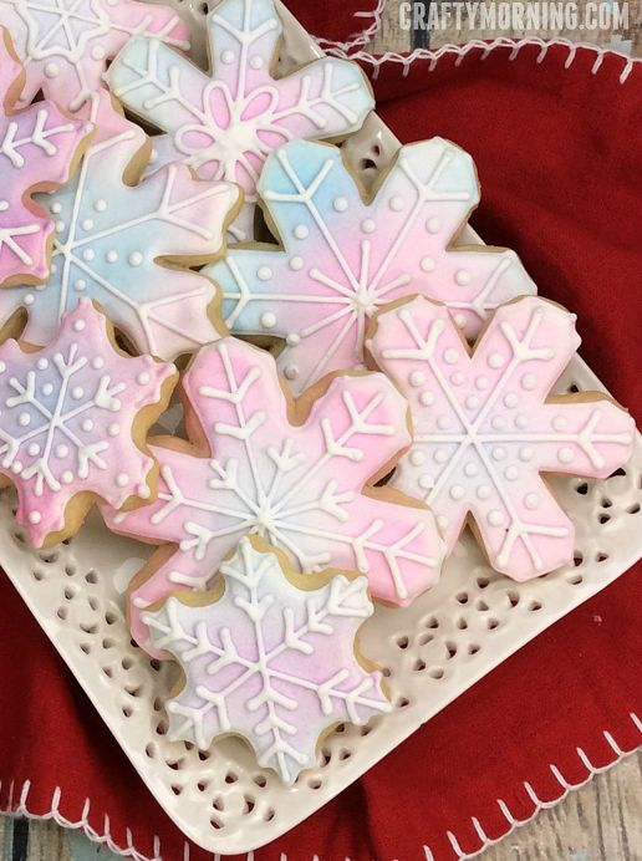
At what distance from the camera does the snowflake cookie seen at (284, 482) appear (cm)? A rough figure will do. Return JSON. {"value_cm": 44}
Say the depth of point (535, 383). Measure in cm. A rough figure will do. Return JSON. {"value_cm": 45}
How far from the camera would you say point (306, 520) is (cm)? A rough figure will do. Return JSON. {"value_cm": 44}
